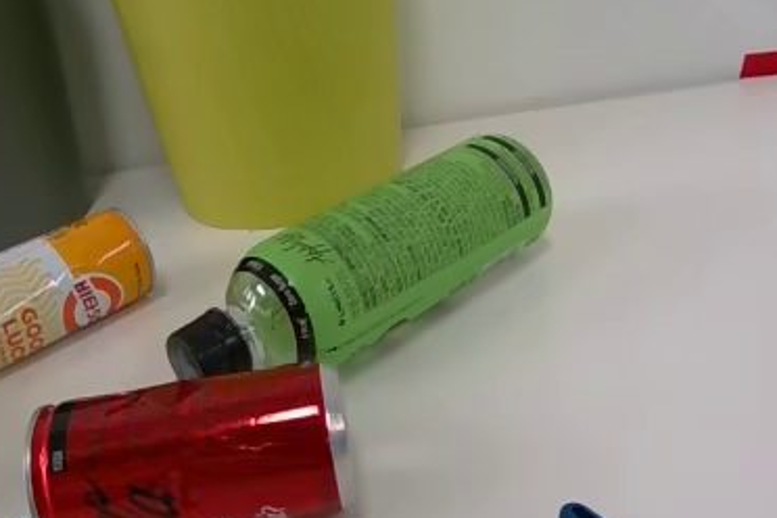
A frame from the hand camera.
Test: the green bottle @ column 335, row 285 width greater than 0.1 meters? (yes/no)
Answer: No.
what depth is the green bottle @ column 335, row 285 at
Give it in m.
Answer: 0.334
